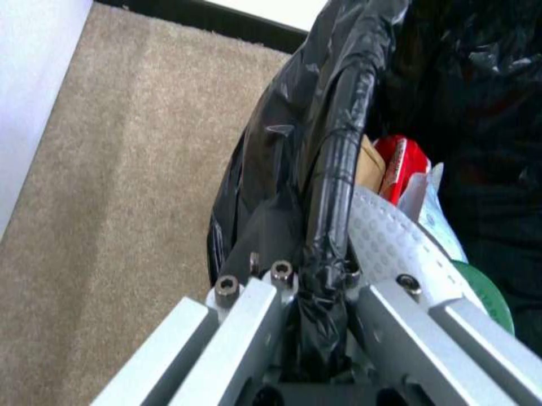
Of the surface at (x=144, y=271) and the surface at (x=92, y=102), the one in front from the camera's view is the surface at (x=144, y=271).
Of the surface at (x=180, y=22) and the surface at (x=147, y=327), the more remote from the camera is the surface at (x=180, y=22).
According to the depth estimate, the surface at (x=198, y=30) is 598 millimetres from the camera.
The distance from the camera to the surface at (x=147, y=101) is 496 millimetres.
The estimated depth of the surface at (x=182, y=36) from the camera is 579 millimetres.
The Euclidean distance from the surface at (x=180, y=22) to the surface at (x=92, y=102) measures 230 millimetres.
